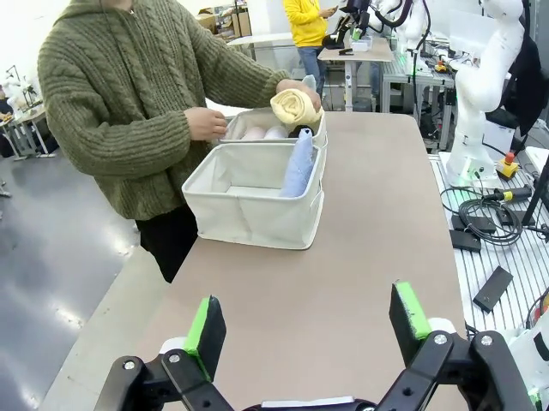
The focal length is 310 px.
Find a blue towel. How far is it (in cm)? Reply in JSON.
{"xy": [300, 164], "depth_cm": 67.3}
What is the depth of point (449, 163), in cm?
105.5
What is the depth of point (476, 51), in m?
2.002
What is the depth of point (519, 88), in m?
1.964
